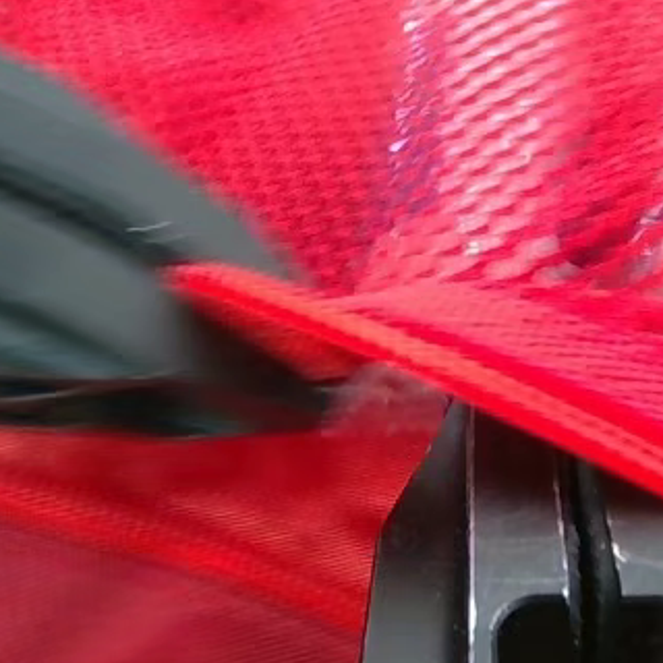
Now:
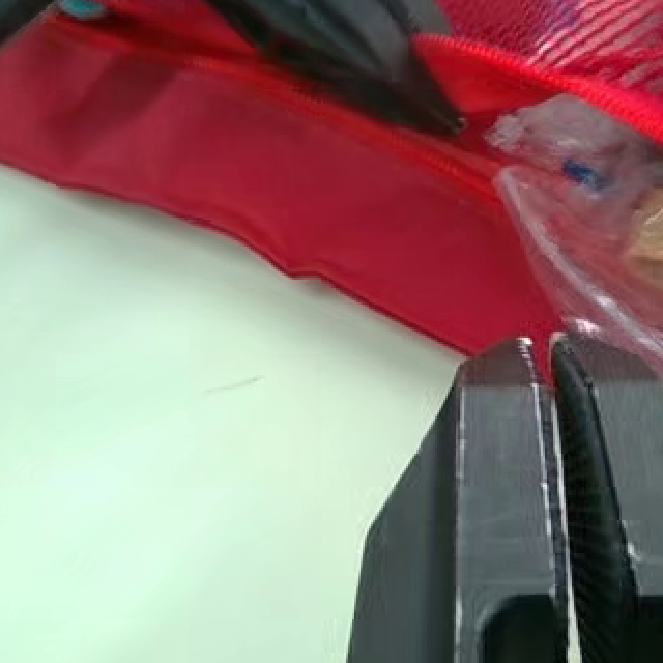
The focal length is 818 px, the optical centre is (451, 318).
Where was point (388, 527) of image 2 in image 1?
on the gripper
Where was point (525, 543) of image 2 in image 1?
on the gripper
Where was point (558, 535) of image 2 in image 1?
on the gripper
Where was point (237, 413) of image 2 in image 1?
out of view
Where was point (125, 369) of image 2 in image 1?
out of view
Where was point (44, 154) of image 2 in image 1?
out of view
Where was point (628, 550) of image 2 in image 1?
on the gripper
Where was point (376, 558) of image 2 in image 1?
on the gripper
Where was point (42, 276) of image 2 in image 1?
out of view
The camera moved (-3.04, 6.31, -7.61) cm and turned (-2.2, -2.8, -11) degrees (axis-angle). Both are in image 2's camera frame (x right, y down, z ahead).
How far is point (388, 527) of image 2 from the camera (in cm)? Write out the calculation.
In image 1: it moves with the camera, so can't triangulate
Depth ≈ 6.8 cm
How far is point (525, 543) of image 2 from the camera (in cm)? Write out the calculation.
In image 1: it moves with the camera, so can't triangulate
Depth ≈ 6.2 cm
